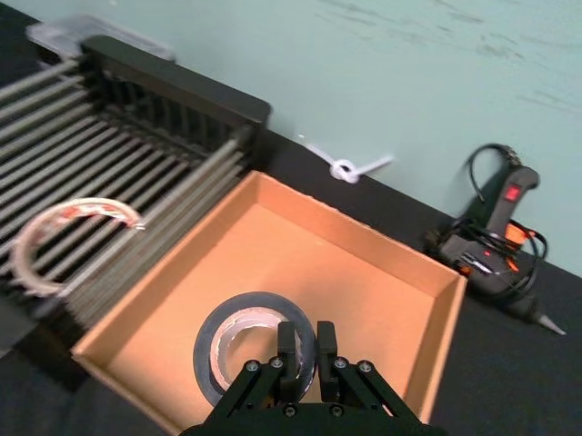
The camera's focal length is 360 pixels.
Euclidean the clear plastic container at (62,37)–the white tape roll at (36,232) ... 29.1 cm.
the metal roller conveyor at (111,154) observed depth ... 36.1 cm.
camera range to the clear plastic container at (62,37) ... 43.6 cm.
